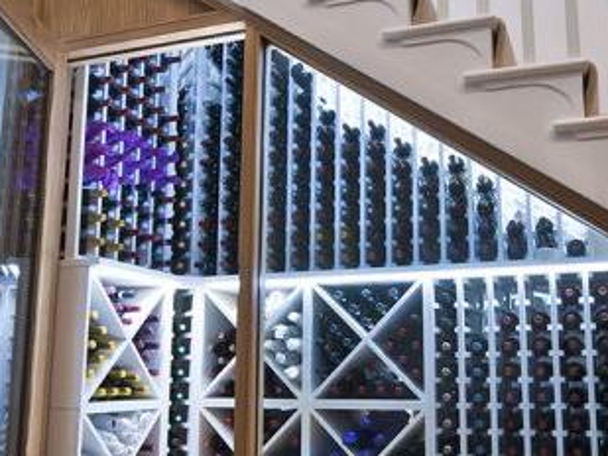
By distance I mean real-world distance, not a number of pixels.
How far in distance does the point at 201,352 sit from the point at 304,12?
5.98ft

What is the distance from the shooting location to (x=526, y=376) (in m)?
2.55

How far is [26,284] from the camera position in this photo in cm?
283

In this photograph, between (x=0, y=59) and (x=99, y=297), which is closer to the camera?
(x=0, y=59)

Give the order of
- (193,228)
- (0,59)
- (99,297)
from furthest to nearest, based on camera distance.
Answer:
(193,228), (99,297), (0,59)

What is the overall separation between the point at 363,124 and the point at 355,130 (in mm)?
38

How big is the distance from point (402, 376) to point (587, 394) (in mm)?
652

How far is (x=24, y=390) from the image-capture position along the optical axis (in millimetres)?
2781

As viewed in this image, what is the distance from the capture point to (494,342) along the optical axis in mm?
2599

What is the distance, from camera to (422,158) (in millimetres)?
2727

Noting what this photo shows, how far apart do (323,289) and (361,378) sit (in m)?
0.35

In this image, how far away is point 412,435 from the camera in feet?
8.72

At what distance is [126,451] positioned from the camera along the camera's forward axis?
325cm

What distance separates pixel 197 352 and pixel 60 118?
1.26 meters

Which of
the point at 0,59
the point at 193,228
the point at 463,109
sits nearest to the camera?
the point at 463,109

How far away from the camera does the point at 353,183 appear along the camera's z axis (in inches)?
113

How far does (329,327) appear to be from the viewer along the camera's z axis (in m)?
2.76

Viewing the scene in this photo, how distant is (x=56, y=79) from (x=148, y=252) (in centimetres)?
91

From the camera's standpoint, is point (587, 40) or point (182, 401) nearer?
point (587, 40)

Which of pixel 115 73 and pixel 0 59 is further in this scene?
pixel 115 73

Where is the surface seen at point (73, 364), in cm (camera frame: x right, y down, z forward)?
(-85, 51, 290)

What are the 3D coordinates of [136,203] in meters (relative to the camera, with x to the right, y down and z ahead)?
(-0.76, -0.11, 3.59)

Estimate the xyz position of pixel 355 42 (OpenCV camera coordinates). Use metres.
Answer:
(0.17, -0.58, 2.37)
